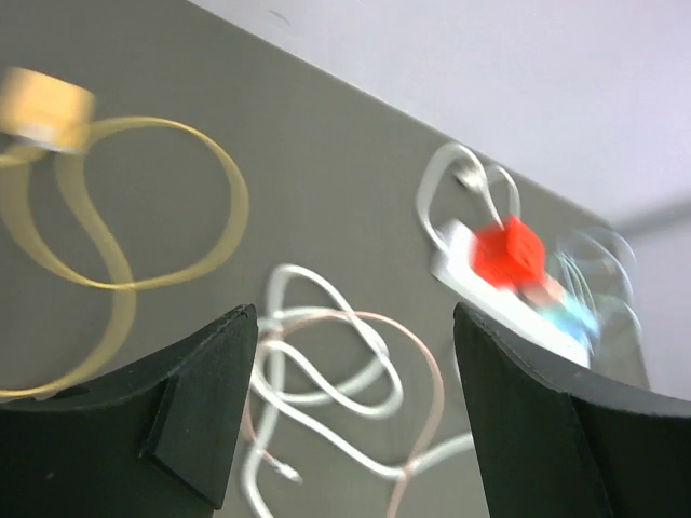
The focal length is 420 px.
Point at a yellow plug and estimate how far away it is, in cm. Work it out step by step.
Location: (46, 110)
Edge pixels: (33, 144), (55, 79)
Apparent size = √((55 - 33)² + (144 - 79)²) = 69 px
True size ≈ 5.1 cm
Distance = focal length · true size / apparent size = 420 · 5.1 / 69 = 31.0 cm
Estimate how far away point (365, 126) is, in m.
0.532
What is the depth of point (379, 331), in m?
0.448
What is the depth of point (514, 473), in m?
0.092
